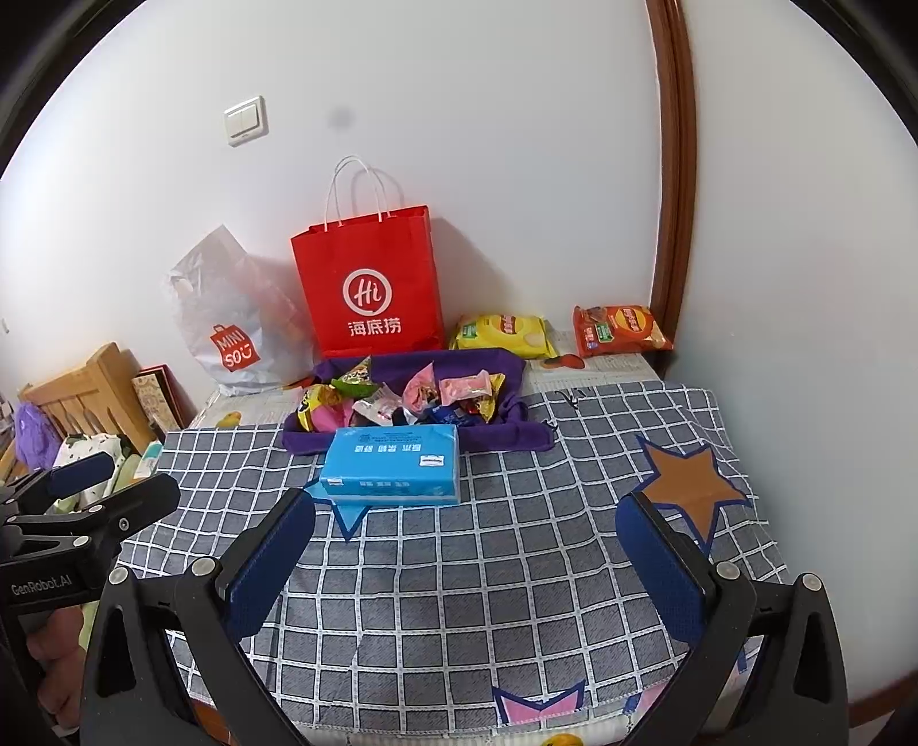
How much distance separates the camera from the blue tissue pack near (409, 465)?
about 37.4 centimeters
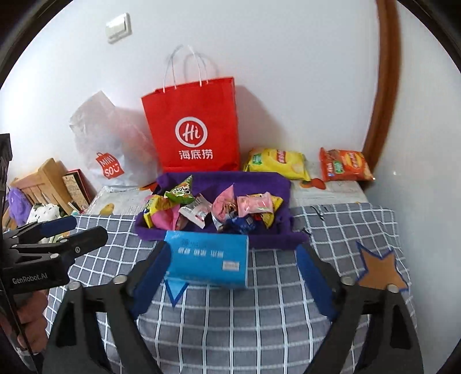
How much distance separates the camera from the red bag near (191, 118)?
about 38.7 centimeters
